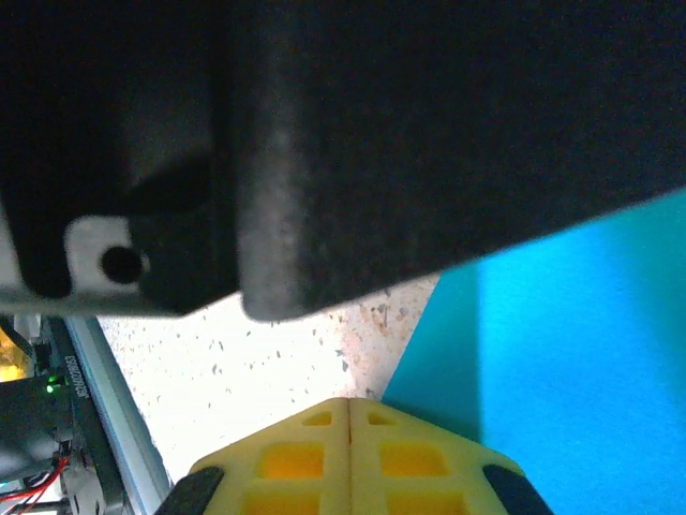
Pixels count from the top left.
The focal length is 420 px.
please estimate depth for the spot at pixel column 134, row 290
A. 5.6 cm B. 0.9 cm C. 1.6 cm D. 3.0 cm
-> D
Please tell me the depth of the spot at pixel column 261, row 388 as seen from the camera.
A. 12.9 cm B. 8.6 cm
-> A
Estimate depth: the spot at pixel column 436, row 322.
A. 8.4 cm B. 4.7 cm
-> A
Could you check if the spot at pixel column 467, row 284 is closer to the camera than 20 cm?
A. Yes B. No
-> A
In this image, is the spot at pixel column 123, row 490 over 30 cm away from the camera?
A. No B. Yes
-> A
